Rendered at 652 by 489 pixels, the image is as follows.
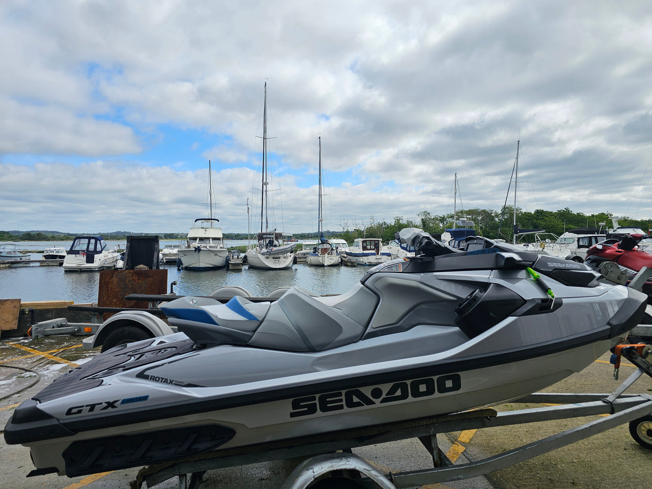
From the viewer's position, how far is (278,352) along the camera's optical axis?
5.72 feet

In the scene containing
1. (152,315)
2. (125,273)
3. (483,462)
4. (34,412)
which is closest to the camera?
(34,412)

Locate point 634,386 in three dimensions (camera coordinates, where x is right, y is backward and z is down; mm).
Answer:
(3272, -3754, 1505)

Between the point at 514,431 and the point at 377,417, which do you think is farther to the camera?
the point at 514,431

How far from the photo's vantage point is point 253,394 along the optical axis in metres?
1.59

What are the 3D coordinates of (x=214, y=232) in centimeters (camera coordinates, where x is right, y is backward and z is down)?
(-1110, -3525, -119)

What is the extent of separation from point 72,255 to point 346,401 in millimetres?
39542

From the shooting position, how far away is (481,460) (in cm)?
183

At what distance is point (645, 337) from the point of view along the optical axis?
11.8 ft

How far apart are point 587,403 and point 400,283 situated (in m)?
1.53

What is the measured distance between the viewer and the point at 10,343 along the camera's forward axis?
18.0 ft

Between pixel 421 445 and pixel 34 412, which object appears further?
pixel 421 445

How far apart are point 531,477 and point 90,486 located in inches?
115

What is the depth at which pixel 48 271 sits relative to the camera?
1438 inches

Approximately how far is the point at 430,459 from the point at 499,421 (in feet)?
2.52

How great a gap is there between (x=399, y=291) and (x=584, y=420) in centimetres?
241

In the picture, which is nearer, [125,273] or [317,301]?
[317,301]

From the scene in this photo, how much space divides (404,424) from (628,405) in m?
1.65

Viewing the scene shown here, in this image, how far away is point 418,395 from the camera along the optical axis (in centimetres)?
171

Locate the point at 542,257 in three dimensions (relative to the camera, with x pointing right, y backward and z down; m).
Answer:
(1.33, -2.17, 0.08)

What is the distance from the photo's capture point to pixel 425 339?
1811mm

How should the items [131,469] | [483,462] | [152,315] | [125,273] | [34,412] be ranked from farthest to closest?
[125,273]
[152,315]
[131,469]
[483,462]
[34,412]

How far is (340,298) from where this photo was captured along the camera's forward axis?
87.8 inches
